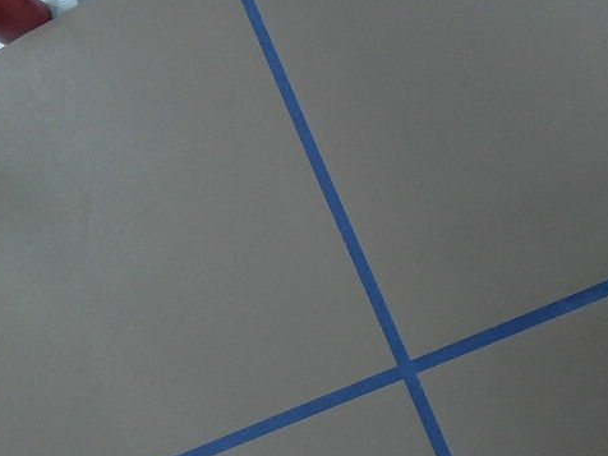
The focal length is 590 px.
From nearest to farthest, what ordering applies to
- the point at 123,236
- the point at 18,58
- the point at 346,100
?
1. the point at 346,100
2. the point at 123,236
3. the point at 18,58

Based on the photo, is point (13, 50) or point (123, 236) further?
point (13, 50)

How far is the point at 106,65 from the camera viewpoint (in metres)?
0.520

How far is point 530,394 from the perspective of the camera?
0.411 meters

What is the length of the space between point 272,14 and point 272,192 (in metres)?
0.148

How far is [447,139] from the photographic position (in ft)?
1.456

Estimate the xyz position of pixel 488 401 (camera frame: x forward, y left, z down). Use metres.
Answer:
(0.416, -0.130, 0.122)

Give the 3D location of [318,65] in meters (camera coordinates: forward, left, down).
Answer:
(0.474, -0.012, -0.130)

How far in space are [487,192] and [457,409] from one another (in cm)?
15.7

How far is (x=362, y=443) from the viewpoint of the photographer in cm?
43.3

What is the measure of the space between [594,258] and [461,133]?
12.9 cm

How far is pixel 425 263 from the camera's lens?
17.20 inches

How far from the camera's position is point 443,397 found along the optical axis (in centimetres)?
42.3

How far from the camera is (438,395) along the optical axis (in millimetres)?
424

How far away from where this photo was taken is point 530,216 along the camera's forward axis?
0.424m

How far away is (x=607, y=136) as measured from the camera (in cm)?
41.8

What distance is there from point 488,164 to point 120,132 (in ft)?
0.994

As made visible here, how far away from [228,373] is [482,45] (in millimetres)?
317

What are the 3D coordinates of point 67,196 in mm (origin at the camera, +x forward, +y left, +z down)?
(513, 204, -27)

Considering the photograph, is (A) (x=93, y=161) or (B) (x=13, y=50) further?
(B) (x=13, y=50)

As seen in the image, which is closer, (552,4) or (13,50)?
(552,4)

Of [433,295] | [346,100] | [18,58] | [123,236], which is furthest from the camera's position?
[18,58]

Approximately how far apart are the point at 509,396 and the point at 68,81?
44.4 cm
